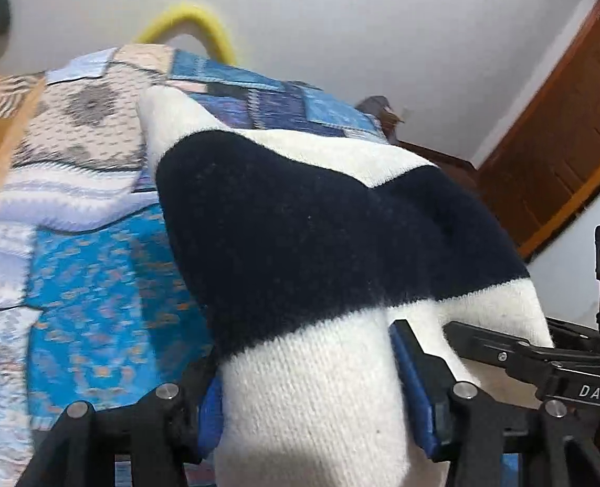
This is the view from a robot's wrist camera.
### How much more depth does the surface at column 416, row 57 have than the surface at column 167, row 41, in meters?
0.35 m

### Estimate the camera's range to the surface at column 283, row 109. Report lengths in meters.
0.62 m

### The surface at column 210, row 372 and the surface at column 469, row 112: which one is nearer to the camera?
the surface at column 210, row 372

### Looking at this photo, is the surface at column 516, row 86 or the surface at column 55, row 274 farther from where the picture was taken?
the surface at column 516, row 86

### how far between the surface at column 516, row 86 and the surface at column 283, row 109
Report lengths in meters.
1.99 m

### need distance the surface at column 416, row 57 to the surface at column 167, row 41
Report lengths in meters.
1.22 m

### I'm wondering how far the surface at column 210, row 372 is from the surface at column 469, row 112. Report lengths in meters.
2.24 m

